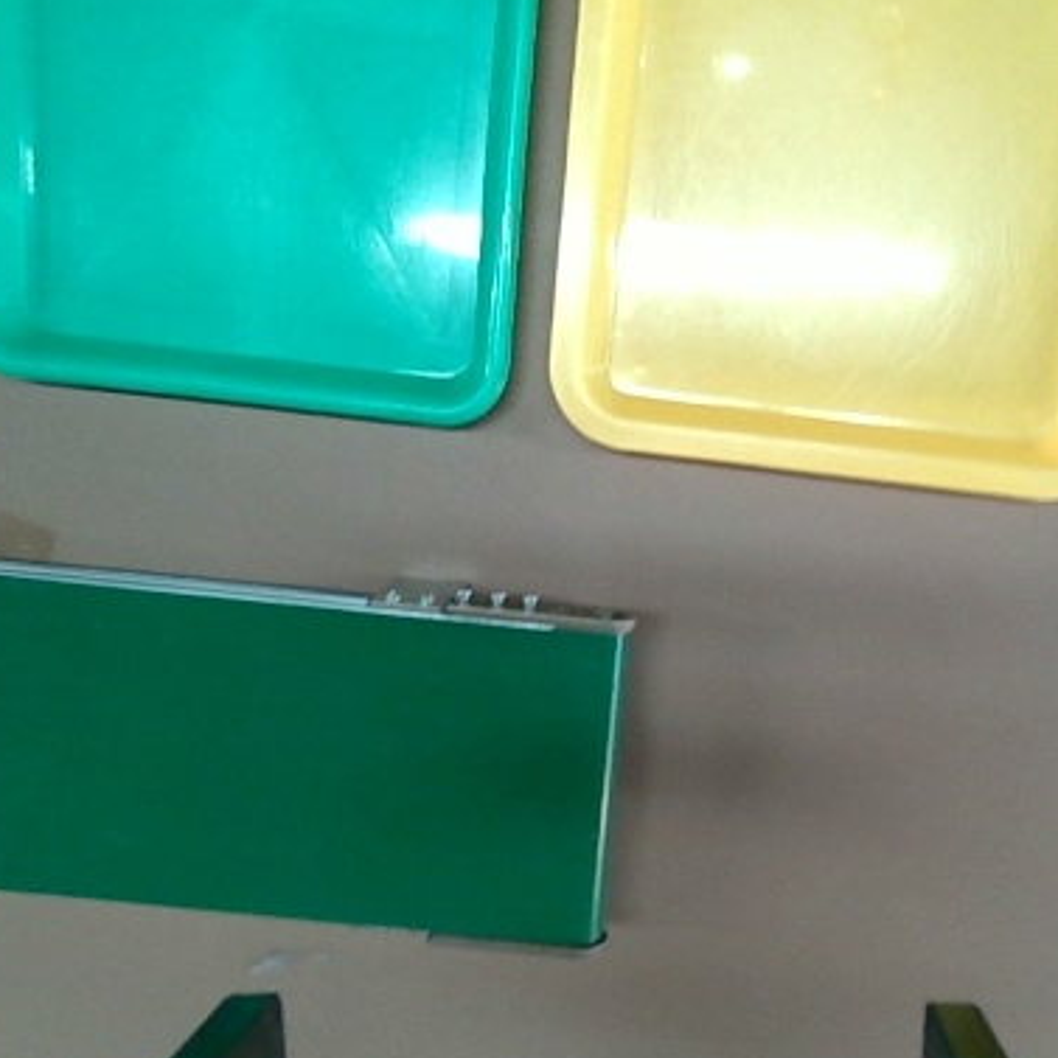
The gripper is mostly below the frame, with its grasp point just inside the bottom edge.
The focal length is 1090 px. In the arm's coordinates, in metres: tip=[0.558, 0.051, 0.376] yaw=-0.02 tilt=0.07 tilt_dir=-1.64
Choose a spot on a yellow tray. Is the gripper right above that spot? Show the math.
Yellow tray: at (876, 181)
Going straight down, the gripper lands at: (659, 611)
Offset right in the picture ≈ 0.102 m
Offset up in the picture ≈ 0.199 m
Picture right, in the arm's axes = (cos(yaw), sin(yaw)) = (cos(-0.02), sin(-0.02)) = (1.000, -0.020)
Picture up, in the arm's axes = (-sin(yaw), cos(yaw)) = (0.020, 1.000)
Move = offset right × picture right + offset up × picture up = 0.102 × (1.000, -0.020) + 0.199 × (0.020, 1.000) = (0.106, 0.197) m
Target = tip + move = (0.558, 0.051) + (0.106, 0.197) = (0.664, 0.248) m
Length of the move = √(0.106² + 0.197²) = 0.224 m
Lined up (within 0.02 m)? 0.224 ≥ 0.02, so no
